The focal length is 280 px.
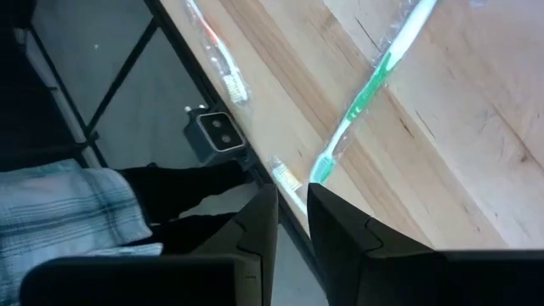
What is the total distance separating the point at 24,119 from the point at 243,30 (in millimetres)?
2389

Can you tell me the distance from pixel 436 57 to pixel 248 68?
0.165 m

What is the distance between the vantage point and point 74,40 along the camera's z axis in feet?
6.293

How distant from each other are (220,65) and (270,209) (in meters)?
0.246

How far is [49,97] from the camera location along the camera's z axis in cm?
215.5

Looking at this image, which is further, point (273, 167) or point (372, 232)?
point (273, 167)

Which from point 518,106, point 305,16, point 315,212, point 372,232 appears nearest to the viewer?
point 372,232

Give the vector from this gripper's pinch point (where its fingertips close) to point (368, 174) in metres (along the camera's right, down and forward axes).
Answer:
(0.074, 0.002, 0.129)

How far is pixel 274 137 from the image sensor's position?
0.912 feet

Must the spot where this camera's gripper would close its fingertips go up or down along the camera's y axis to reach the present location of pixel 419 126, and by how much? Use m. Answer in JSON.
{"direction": "up", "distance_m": 0.037}

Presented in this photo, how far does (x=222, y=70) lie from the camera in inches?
11.62

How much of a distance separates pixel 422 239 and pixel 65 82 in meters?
2.577

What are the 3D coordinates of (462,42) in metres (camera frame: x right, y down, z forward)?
(0.134, -0.076, 0.190)

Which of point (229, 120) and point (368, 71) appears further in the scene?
point (229, 120)

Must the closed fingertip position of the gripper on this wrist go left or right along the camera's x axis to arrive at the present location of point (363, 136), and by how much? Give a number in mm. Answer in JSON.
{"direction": "right", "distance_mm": 68}

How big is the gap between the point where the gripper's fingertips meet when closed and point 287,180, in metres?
0.168

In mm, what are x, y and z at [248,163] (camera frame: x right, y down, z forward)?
(-24, 14, 297)

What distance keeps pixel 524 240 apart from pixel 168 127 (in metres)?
1.537

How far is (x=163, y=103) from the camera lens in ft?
4.980

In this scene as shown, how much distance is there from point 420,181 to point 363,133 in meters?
0.059

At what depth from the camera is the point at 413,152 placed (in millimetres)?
217

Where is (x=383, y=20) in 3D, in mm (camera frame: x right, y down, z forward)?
(88, -101, 212)

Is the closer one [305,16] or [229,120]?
[305,16]

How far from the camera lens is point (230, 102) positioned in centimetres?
29.6

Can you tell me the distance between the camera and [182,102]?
4.707 ft

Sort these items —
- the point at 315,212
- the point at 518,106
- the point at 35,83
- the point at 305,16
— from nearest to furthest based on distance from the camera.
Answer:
the point at 315,212 → the point at 518,106 → the point at 305,16 → the point at 35,83

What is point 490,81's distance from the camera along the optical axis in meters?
0.186
